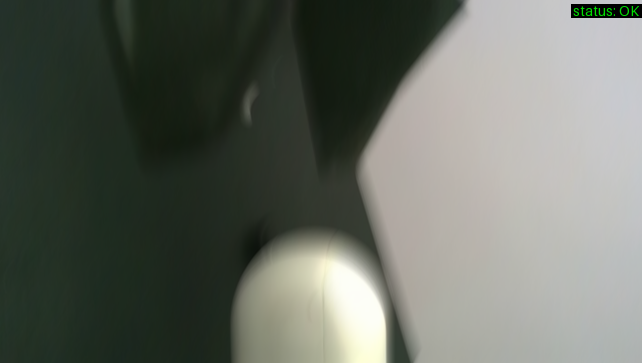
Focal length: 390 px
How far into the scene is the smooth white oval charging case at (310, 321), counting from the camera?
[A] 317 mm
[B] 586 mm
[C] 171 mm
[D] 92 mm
D
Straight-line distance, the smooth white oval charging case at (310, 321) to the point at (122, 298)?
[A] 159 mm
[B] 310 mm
B
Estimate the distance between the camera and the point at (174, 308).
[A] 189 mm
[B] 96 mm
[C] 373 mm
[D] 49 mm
C
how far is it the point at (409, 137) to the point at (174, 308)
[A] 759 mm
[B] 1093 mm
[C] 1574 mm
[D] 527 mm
D
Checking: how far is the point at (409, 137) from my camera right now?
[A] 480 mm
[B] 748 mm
B
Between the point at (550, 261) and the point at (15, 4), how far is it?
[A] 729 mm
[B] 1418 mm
A
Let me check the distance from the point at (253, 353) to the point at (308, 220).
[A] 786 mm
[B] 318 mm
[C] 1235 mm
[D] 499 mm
D
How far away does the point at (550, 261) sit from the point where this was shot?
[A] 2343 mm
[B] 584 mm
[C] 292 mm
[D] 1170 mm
B
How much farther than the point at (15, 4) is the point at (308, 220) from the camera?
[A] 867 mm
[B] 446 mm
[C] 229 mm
C
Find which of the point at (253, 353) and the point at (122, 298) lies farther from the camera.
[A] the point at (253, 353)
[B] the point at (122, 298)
B
